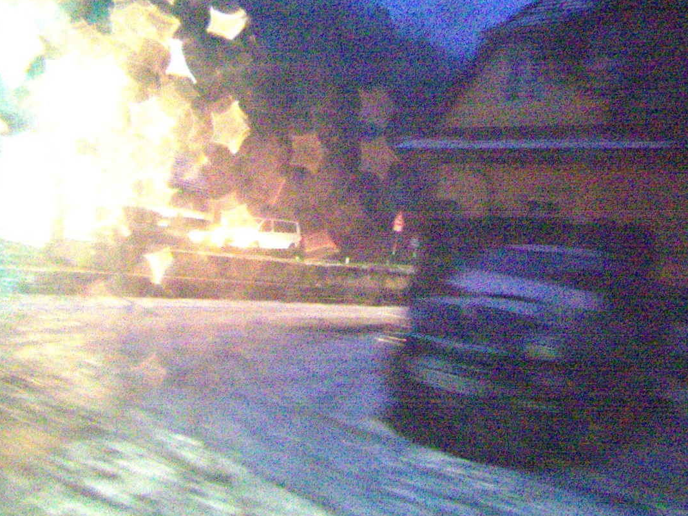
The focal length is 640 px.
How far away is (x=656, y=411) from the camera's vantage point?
22.6 ft

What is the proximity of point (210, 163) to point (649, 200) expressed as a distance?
4703 centimetres

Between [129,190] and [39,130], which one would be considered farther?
[129,190]

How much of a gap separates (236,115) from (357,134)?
421 inches

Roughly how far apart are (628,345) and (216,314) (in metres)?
8.79

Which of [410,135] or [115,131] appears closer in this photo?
[410,135]

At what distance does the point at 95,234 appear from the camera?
23093mm

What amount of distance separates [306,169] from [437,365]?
159 feet

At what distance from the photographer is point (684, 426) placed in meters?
6.35

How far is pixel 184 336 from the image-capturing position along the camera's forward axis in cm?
871

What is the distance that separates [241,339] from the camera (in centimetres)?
924

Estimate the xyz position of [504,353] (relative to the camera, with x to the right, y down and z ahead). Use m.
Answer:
(1.17, 0.67, 4.64)

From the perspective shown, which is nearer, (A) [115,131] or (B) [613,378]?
(B) [613,378]

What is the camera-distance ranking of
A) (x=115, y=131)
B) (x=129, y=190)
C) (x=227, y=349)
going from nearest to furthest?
(x=227, y=349) → (x=129, y=190) → (x=115, y=131)

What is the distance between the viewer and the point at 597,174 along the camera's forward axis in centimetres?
1200

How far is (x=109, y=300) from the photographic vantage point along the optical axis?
488 inches

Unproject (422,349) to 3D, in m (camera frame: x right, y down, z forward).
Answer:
(0.61, 0.68, 4.96)

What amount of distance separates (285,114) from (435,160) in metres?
40.8

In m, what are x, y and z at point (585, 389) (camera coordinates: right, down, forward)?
(1.76, 0.92, 4.65)

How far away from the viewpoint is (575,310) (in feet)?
17.4

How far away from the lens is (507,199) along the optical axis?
13.0 meters

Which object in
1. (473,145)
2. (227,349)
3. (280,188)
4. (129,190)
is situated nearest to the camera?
(227,349)

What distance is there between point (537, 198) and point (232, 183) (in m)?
49.6
